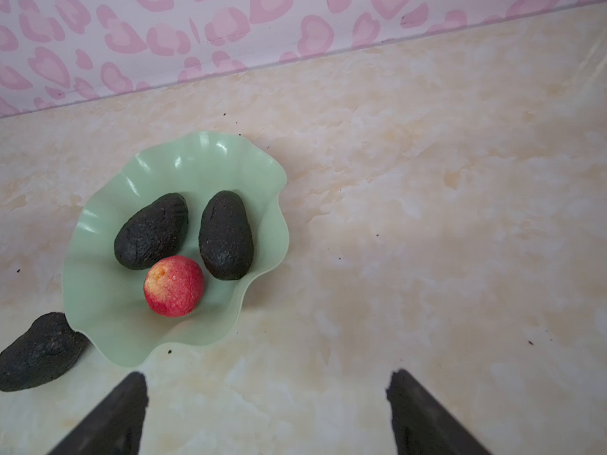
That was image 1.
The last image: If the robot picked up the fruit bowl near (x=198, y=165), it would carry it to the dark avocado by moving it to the left in the frame.
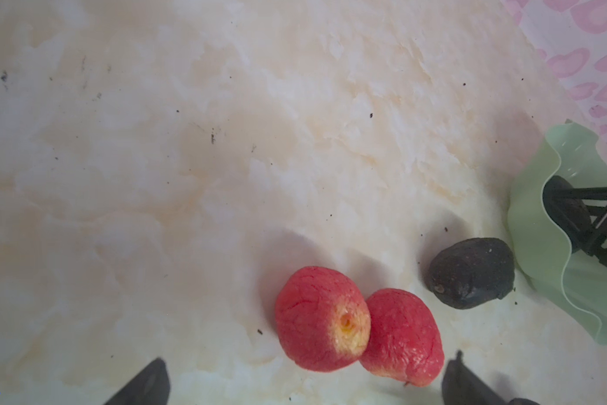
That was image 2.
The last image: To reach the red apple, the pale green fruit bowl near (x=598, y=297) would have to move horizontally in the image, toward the left.
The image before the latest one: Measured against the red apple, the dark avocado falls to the left in the image.
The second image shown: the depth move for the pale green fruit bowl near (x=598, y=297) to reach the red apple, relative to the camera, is closer
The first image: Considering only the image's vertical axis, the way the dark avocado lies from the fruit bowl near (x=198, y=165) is down.
